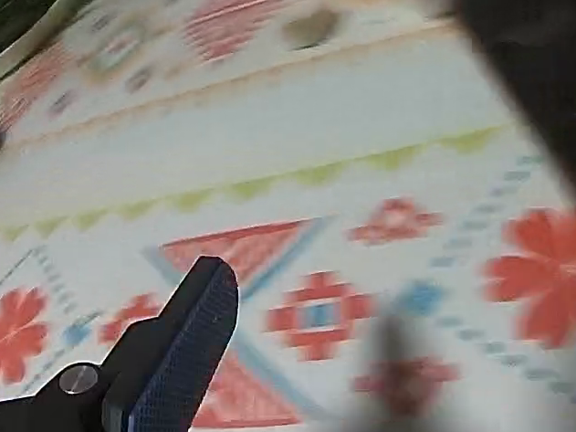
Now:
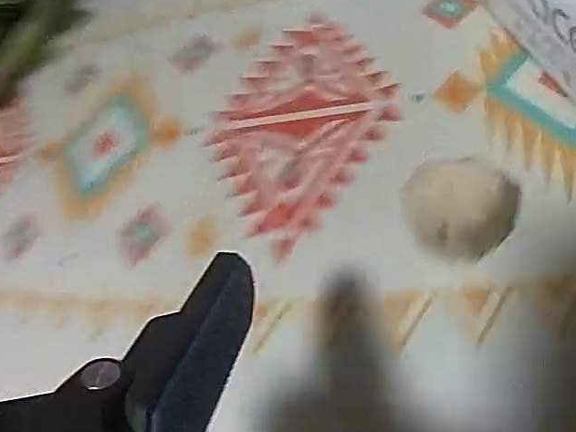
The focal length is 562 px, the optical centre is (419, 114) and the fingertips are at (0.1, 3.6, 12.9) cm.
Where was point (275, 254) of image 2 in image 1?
[215, 67]
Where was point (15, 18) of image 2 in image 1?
out of view
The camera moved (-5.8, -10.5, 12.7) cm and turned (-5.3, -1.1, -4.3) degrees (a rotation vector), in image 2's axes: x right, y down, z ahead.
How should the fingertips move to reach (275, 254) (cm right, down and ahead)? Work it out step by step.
In image 1: (215, 67)
Lens distortion: small
Corrected for the turn = (215, 67) rotated by (5.3, 1.1, 4.3) degrees = (231, 0)
Disparity in y = 0 - 254 = -254 px
Pixels from centre = 0 - 114 = -114 px
Depth = (focal length * move down - pixels from centre * move ahead) / disparity = (562 * (-10.5) - (-114) * 12.7) / (-254) = (-5901 - (-1447.8)) / (-254) = -4453.2 / (-254) = 17.5 cm
Right of the camera ~ -4.7 cm
Down from the camera ~ 4.6 cm
Offset = (right, down, depth) - fingertips = (-4.7, 4.6, 17.5) - (0.1, 3.6, 12.9) = (-4.8, 1.0, 4.6) cm
Between the fingers? no
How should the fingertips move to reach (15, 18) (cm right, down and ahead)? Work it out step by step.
In image 1: out of view, so can't triangulate
Depth ~ 24.4 cm
Right of the camera ~ -21.9 cm
Down from the camera ~ -5.2 cm
Offset = (right, down, depth) - fingertips = (-21.9, -5.2, 24.4) - (0.1, 3.6, 12.9) = (-22.0, -8.8, 11.5) cm
Between the fingers? no
